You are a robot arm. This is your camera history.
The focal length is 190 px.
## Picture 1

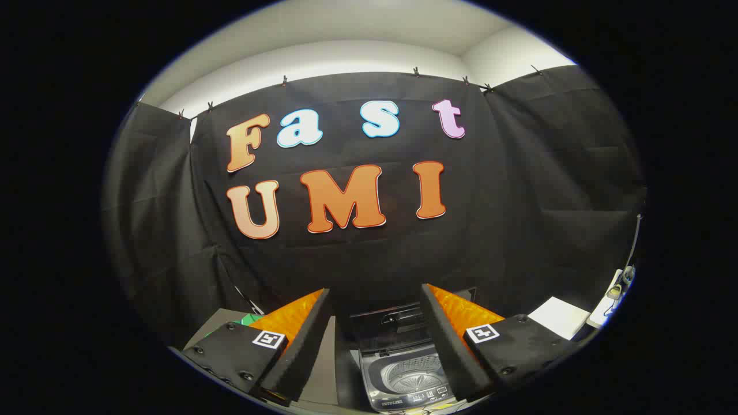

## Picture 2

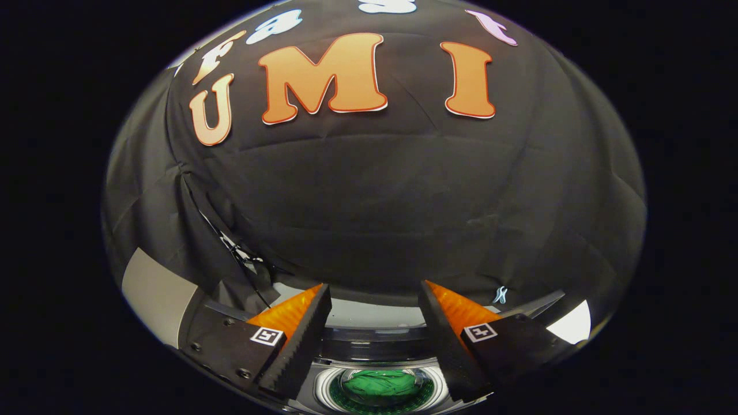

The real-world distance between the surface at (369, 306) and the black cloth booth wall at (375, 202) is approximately 0.788 m.
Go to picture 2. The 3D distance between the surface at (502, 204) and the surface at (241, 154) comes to 1.018 m.
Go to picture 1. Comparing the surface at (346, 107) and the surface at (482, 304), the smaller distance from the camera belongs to the surface at (346, 107).
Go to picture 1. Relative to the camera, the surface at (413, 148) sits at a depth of 0.877 m.
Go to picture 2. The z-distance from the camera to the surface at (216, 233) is 0.706 m.
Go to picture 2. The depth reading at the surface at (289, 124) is 0.475 m.
